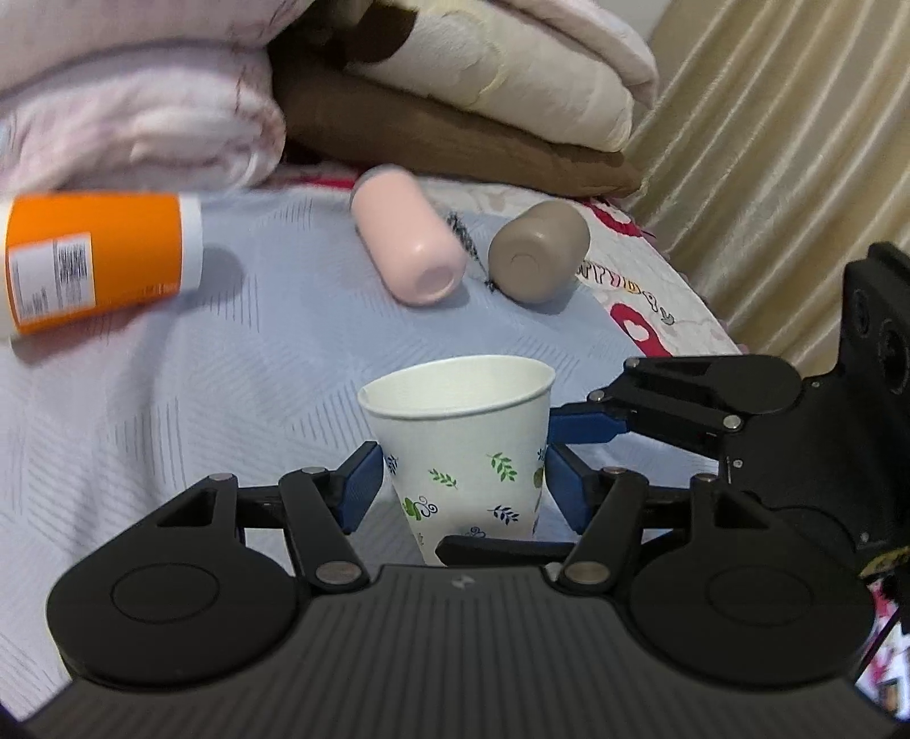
Q: If a sonar at the camera pinged, whose echo would come back last, the pink cup near (404, 244) or the white paper cup near (462, 448)?
A: The pink cup.
Q: Suppose one were moved onto the camera's line of sight to the other, both keeping their distances. Which of the tan cup near (536, 249) or the white paper cup near (462, 448) would do the blocking?
A: The white paper cup.
